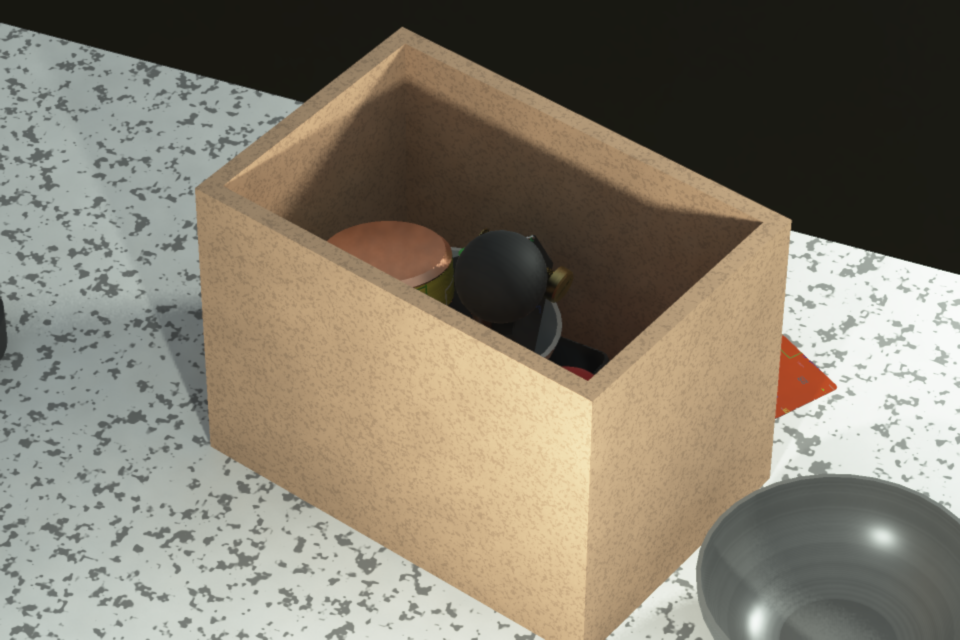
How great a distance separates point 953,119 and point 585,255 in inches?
25.28

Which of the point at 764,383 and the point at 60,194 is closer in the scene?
the point at 764,383

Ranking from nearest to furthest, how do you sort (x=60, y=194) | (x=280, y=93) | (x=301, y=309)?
(x=301, y=309) → (x=60, y=194) → (x=280, y=93)

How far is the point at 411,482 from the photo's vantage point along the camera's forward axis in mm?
2290

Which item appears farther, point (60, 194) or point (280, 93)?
point (280, 93)

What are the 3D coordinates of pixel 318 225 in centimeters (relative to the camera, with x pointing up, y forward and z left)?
(6.0, 237.9, 10.3)

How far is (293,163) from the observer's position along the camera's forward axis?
232.1cm

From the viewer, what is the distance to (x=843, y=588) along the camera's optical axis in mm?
2318

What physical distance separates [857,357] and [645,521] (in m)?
0.279

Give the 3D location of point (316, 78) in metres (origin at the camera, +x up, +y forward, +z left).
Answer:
(0.204, 3.157, 0.138)

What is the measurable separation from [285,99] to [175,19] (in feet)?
1.727

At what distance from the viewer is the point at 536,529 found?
2.234 m

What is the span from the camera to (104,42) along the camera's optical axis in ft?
10.582

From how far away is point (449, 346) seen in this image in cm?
218.8

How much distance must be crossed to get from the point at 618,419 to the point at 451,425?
4.53 inches

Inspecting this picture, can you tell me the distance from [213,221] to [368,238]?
105 mm

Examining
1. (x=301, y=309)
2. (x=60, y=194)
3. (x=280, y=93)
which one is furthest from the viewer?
(x=280, y=93)

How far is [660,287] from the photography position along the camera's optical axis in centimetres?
234.0

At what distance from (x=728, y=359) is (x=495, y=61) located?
2.797ft

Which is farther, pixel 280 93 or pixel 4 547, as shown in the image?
pixel 280 93

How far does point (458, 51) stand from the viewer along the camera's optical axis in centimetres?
307.6

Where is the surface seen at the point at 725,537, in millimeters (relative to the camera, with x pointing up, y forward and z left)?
(-133, 2294, -151)

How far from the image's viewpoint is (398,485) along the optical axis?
2301mm
